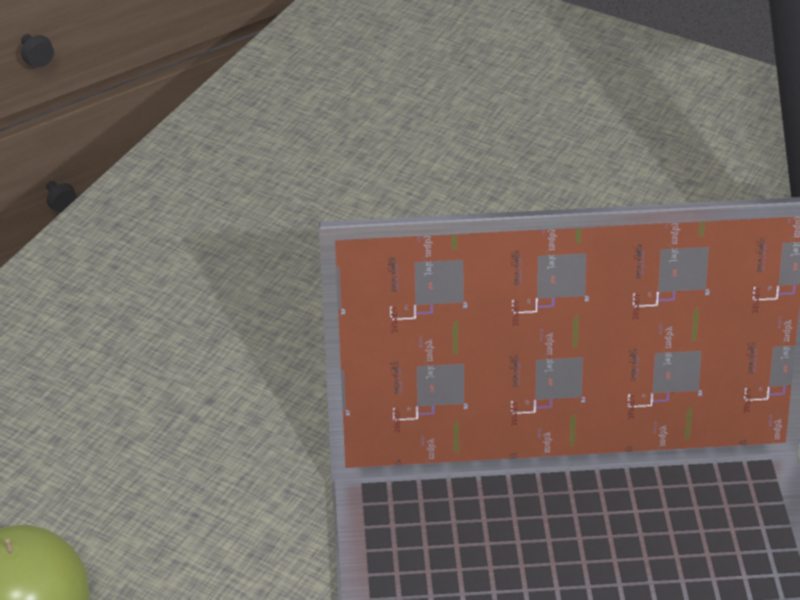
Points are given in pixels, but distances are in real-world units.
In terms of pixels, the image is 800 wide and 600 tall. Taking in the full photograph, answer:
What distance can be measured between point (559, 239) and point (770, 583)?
24.3 cm

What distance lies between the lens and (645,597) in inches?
44.83

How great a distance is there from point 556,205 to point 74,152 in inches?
19.54

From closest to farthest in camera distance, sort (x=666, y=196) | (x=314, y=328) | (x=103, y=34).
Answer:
1. (x=314, y=328)
2. (x=666, y=196)
3. (x=103, y=34)

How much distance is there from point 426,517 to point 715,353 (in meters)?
0.206

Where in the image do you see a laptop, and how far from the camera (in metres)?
(566, 403), 1.194 metres

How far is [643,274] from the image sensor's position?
1149mm

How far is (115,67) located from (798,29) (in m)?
0.704

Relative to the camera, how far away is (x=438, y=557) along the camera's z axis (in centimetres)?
116.3

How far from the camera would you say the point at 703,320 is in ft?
3.834

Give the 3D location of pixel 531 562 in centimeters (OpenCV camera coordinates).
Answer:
(8.0, 16.0, 115.9)

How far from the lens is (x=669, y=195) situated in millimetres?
1439

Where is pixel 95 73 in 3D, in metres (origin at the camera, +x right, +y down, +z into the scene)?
(-0.266, -0.198, 1.669)

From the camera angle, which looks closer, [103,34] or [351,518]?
[351,518]

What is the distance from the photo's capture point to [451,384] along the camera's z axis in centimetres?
118.0

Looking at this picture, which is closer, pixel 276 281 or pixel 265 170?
pixel 276 281

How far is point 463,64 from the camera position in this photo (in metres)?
1.566

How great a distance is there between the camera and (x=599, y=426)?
47.41 inches
